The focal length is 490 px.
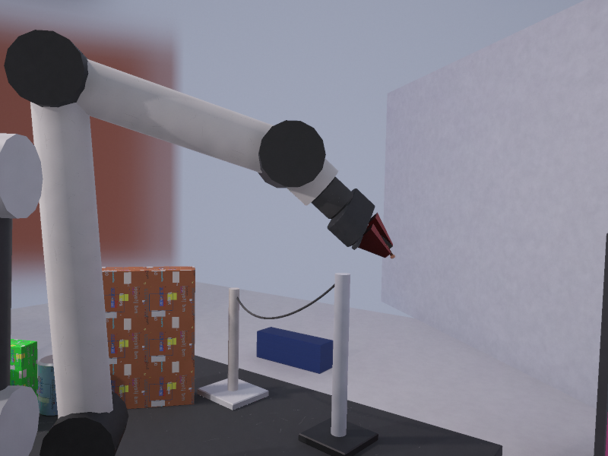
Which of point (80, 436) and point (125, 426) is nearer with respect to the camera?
point (80, 436)

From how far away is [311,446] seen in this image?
90.2 cm

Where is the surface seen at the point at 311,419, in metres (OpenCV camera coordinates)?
(0.016, 0.394, 1.013)

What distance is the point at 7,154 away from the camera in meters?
0.515

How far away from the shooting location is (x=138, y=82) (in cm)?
66.9

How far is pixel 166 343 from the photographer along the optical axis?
1055 millimetres

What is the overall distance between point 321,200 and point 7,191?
0.396m

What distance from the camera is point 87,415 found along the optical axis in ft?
2.175

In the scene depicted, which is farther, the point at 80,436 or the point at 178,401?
the point at 178,401

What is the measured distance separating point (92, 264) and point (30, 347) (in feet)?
1.329

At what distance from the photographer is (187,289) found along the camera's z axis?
41.64 inches

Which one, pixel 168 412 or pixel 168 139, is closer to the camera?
pixel 168 139

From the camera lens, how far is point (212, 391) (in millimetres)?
1111

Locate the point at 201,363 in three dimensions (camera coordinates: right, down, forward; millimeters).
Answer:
(-278, 368, 1340)

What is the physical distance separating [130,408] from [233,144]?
67.0 centimetres

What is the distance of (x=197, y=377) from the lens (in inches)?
48.76

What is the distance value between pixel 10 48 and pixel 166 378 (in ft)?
2.329
